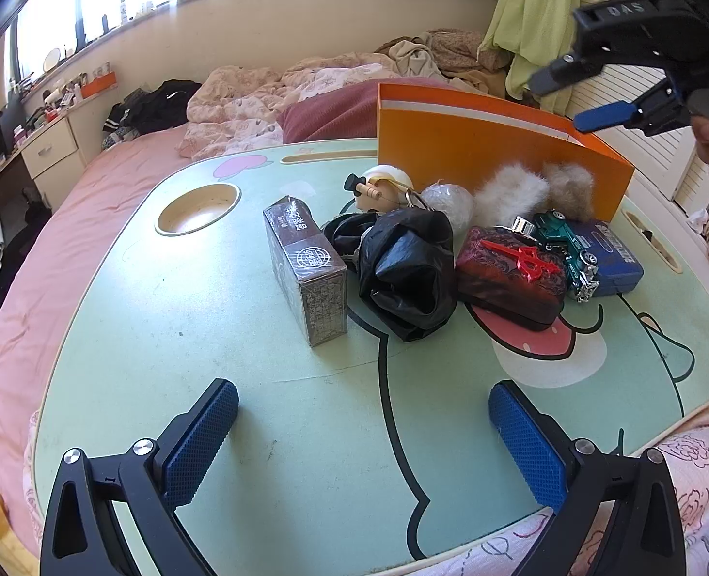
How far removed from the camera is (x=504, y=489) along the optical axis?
8.9cm

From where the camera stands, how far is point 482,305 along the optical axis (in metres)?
0.139

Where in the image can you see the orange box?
[490,143]

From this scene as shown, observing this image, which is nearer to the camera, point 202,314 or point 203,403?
point 203,403

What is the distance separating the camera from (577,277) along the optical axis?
144mm

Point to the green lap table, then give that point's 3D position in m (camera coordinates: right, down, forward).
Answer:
(219, 342), at (-0.066, 0.026, 0.132)

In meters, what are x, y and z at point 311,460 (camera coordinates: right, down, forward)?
(-0.018, 0.069, 0.104)

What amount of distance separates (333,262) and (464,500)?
10.8 centimetres

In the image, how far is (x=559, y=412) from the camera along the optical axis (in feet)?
0.354

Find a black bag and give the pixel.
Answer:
(405, 269)

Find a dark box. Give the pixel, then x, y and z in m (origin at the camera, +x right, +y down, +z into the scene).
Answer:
(306, 272), at (-0.017, -0.006, 0.104)

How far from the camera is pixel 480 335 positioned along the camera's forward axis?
133 mm

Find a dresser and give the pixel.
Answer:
[49, 148]

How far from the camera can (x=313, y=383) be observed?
122mm

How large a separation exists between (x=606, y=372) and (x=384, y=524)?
0.145 m

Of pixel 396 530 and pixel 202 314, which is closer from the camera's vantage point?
pixel 396 530

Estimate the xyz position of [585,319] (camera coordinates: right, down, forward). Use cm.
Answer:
(14.5, 1.8, 14.3)

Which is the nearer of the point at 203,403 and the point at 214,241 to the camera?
the point at 203,403

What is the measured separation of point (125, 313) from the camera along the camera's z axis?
0.142 m

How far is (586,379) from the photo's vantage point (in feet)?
0.385

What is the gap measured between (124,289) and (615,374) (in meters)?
0.315

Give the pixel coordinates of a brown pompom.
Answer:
[570,187]

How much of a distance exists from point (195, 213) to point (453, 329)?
0.213 meters
